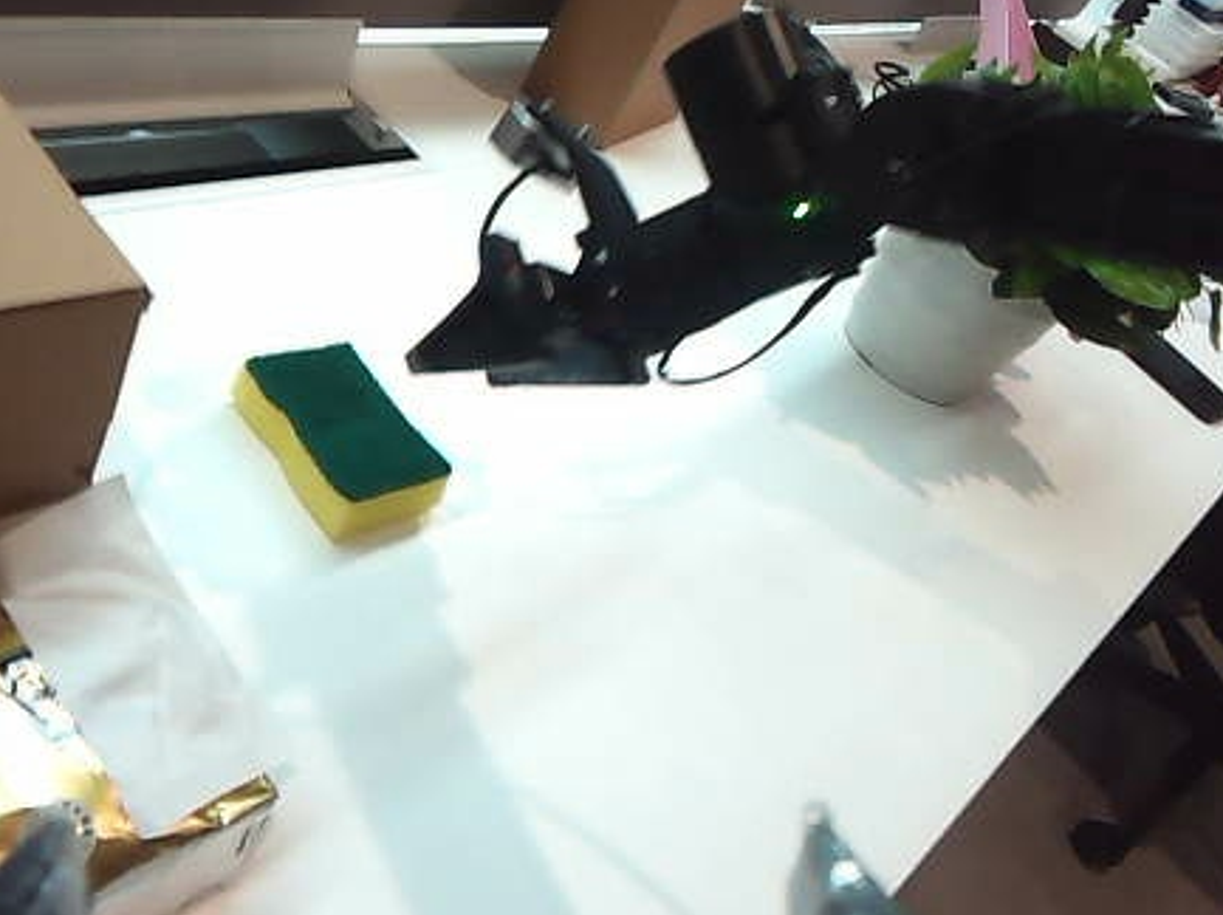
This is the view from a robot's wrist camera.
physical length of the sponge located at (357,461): 4 inches
